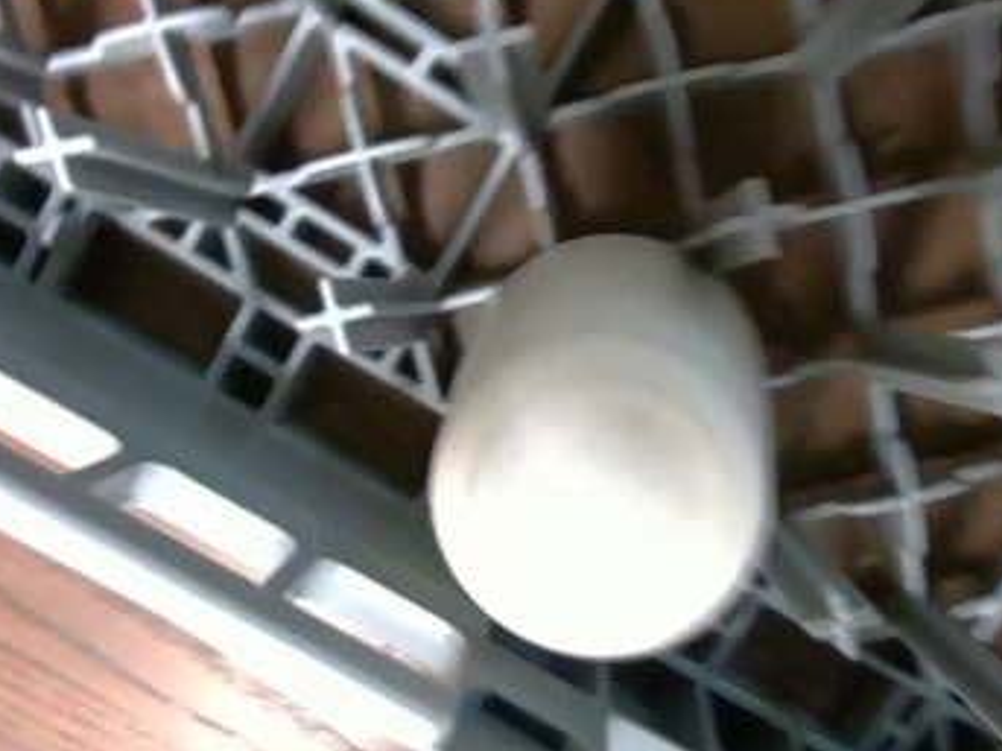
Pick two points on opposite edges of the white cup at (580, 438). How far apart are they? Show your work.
Actual size: about 5.6 cm
Opposite edges: (454, 396), (773, 502)
Apparent size = sqrt((773 - 454)^2 + (502 - 396)^2) = 336 px
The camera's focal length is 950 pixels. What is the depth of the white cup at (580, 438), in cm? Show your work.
Depth = focal length * actual size / apparent size = 950 * 5.6 / 336 = 15.8 cm
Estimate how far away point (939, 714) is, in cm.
26.5
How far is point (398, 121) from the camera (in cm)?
23.1
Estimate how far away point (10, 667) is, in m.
0.264
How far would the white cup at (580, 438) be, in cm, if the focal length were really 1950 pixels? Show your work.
Depth = focal length * actual size / apparent size = 1950 * 5.6 / 336 = 32.5 cm
